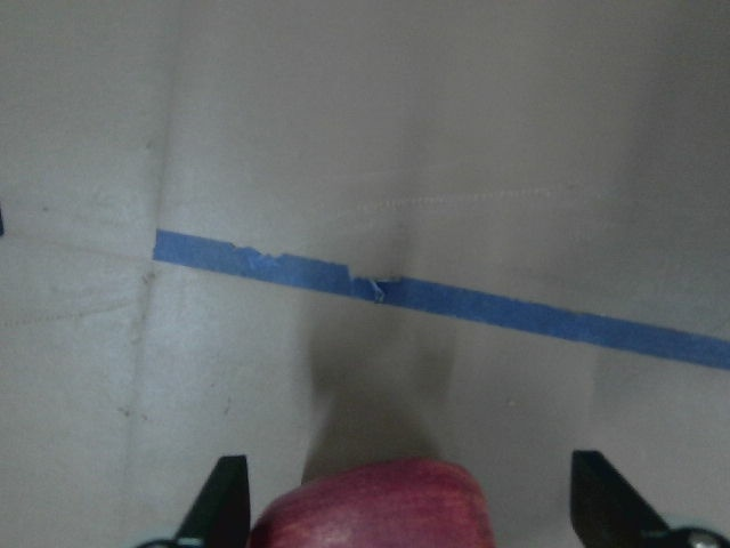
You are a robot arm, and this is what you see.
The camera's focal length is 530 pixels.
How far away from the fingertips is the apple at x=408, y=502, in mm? That's about 21 mm.
